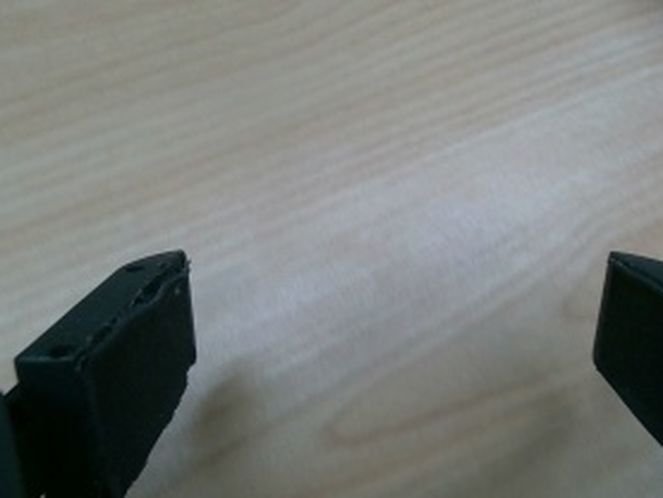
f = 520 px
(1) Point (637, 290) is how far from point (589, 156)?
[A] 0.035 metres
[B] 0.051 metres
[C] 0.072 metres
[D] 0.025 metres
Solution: [C]
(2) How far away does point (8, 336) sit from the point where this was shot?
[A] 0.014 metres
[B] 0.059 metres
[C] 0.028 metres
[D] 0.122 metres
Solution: [D]
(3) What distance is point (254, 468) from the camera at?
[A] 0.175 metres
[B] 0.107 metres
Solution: [B]
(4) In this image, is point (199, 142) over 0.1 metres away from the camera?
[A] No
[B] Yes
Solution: [B]
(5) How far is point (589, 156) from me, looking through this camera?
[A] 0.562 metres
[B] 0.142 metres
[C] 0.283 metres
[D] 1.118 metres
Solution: [B]
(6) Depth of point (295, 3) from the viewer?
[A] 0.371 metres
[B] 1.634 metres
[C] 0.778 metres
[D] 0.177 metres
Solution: [D]
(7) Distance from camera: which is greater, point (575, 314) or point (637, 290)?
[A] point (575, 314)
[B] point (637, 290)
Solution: [A]
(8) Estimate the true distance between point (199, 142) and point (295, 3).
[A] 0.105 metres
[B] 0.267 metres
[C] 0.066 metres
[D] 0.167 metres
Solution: [C]
